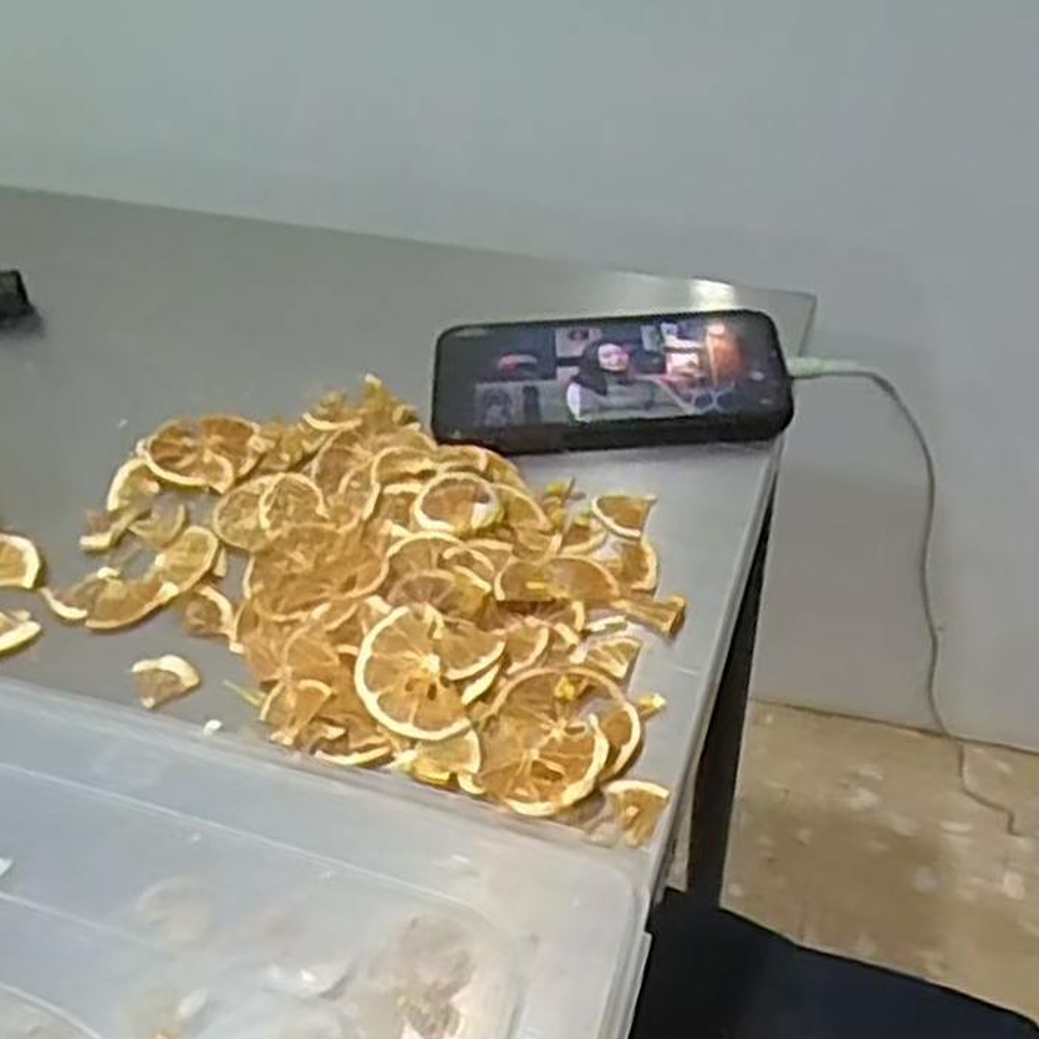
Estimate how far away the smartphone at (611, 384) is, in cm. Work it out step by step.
Edges: (431, 396), (791, 375)
Actual size parallel to the image plane ~ 15.9 cm
Size in pixels = sqrt((791 - 431)**2 + (396 - 375)**2) = 361 px
Focal length ~ 1140 px
Distance from the camera = focal length * actual size / size in pixels = 1140 * 15.9 / 361 = 50.2 cm
